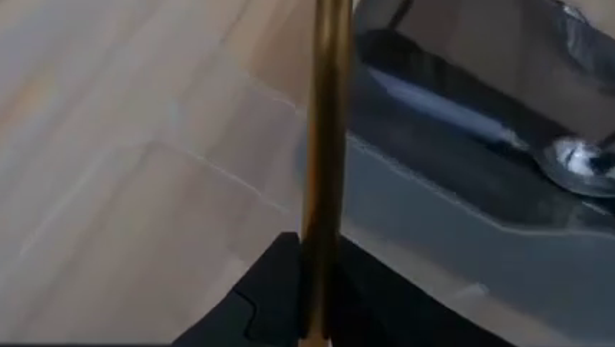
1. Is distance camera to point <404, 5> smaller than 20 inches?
Yes
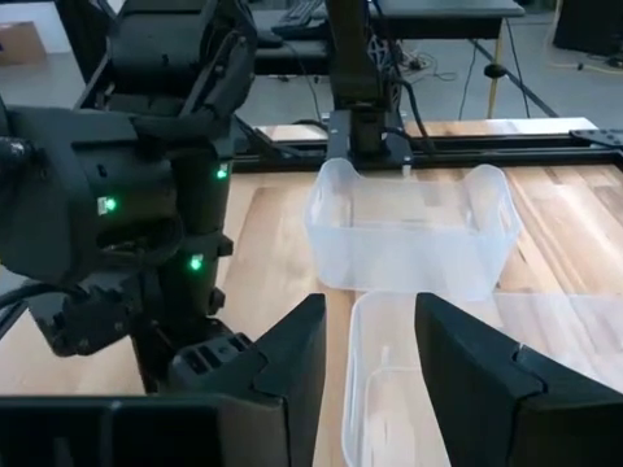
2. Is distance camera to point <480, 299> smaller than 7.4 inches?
No
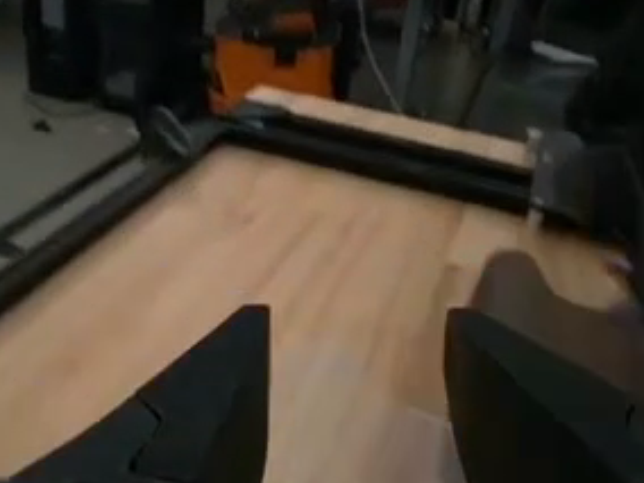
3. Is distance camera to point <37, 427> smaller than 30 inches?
Yes
